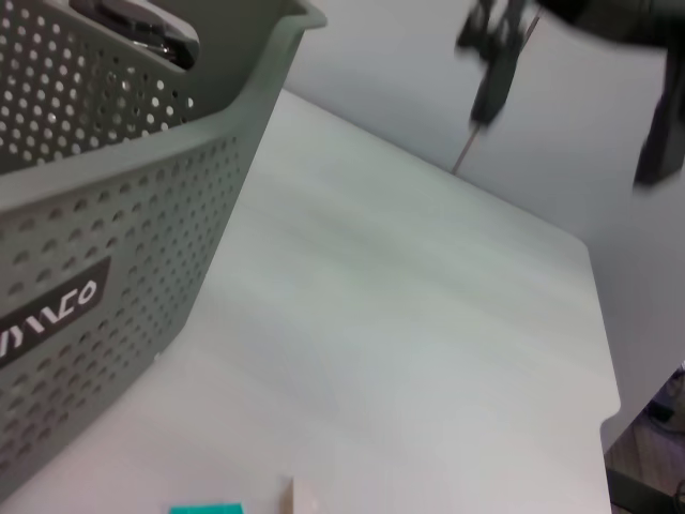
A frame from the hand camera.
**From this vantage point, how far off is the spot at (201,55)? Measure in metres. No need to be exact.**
~0.35 m

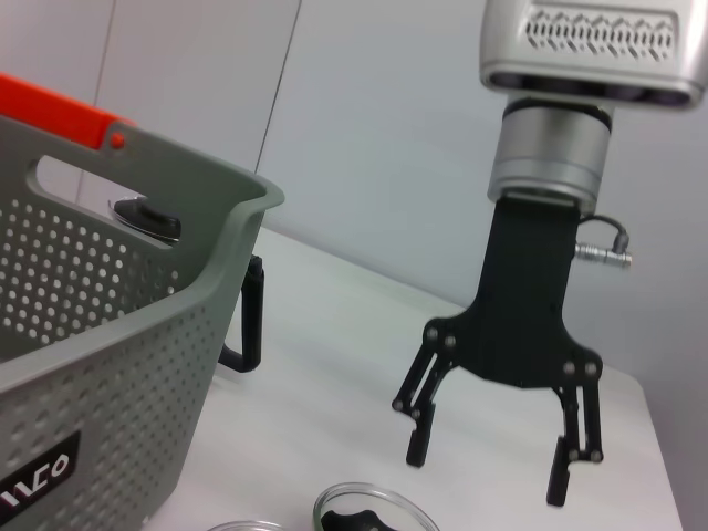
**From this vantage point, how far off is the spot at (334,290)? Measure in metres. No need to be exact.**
~0.80 m

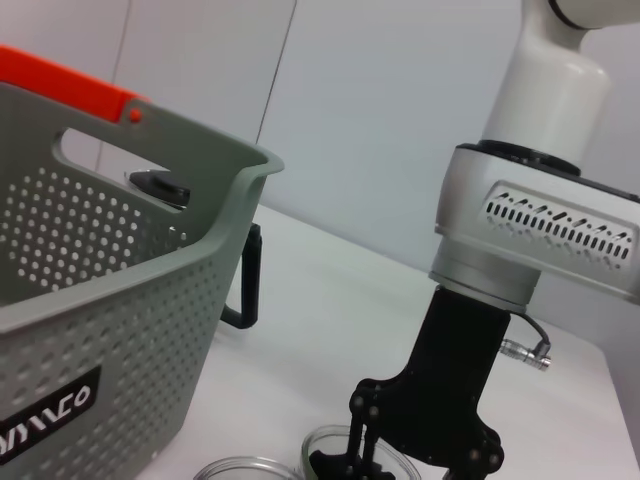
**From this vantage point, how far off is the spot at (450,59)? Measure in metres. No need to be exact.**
~0.81 m

